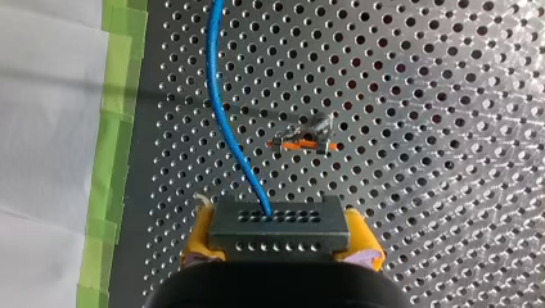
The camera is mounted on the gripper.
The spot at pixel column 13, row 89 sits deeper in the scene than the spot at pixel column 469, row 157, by 9.2 cm.
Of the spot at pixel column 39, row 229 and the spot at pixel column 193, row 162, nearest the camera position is the spot at pixel column 193, row 162.
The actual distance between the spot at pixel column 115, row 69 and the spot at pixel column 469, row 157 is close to 36.2 cm.
